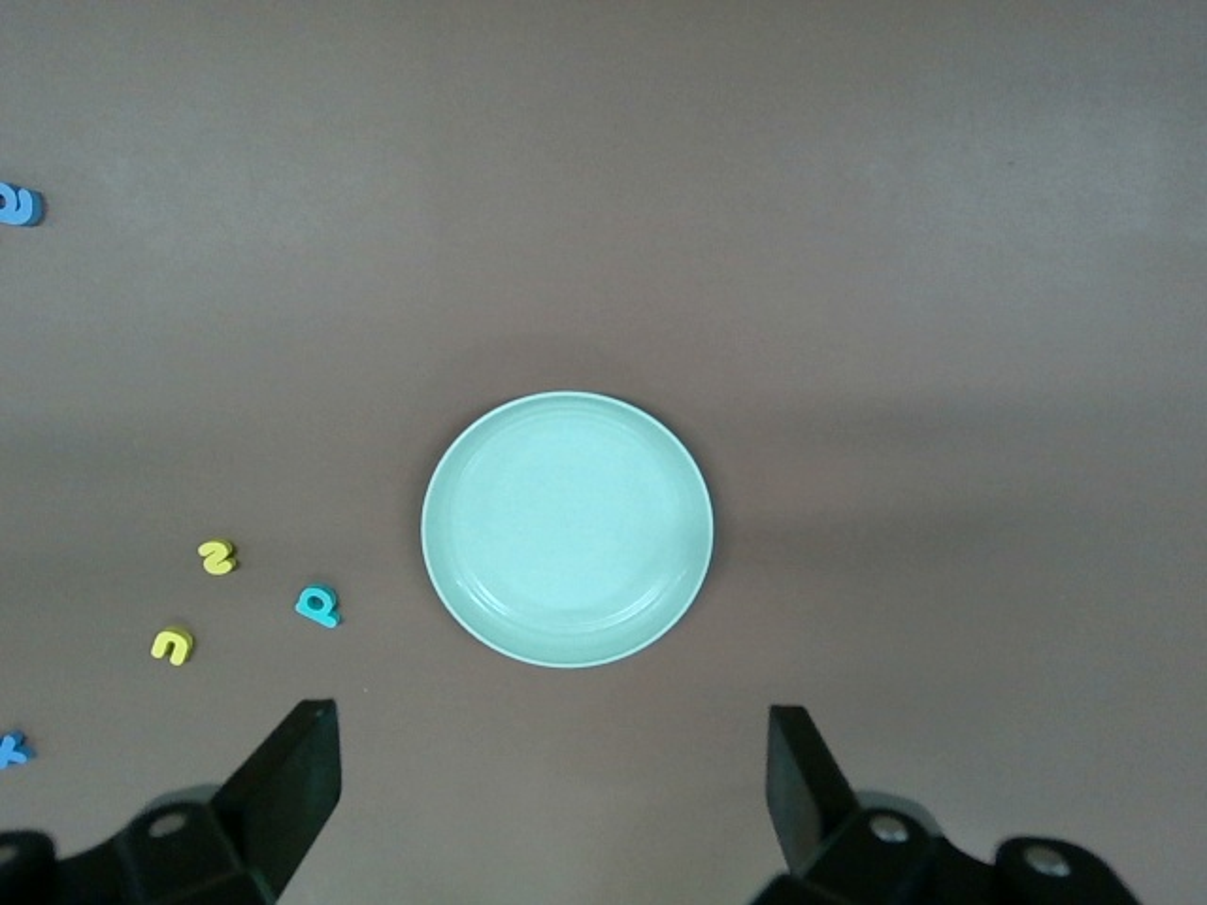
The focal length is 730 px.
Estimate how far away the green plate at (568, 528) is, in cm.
49.7
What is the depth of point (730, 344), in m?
0.49
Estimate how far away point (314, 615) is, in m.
0.52
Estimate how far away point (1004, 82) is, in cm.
45.8
